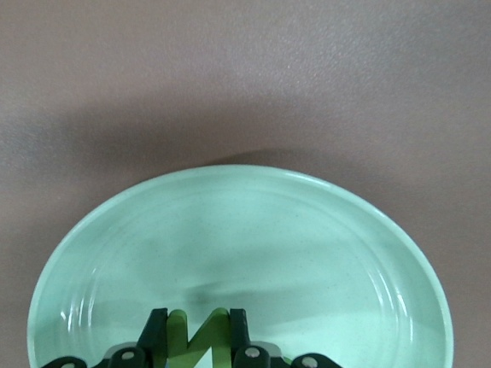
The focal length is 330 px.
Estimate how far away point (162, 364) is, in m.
0.142
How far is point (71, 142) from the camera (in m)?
0.153
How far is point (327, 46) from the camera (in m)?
0.136
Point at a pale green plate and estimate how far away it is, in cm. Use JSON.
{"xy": [281, 245], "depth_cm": 15.8}
